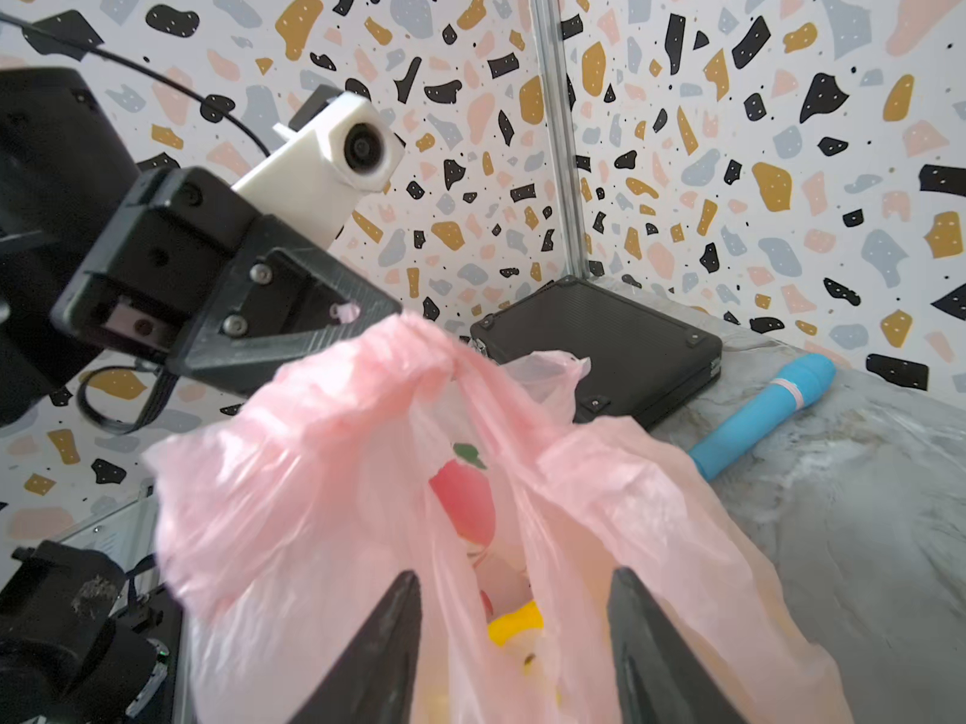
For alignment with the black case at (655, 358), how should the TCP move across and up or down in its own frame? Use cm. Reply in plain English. Move 15.8 centimeters right and 12.1 centimeters down.
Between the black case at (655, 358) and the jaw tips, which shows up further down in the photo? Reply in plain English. The jaw tips are further down in the photo.
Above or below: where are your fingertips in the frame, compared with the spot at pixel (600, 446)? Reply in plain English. In the frame, the fingertips are below the spot at pixel (600, 446).
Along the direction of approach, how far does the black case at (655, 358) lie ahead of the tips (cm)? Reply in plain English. Something like 36.2 centimeters.
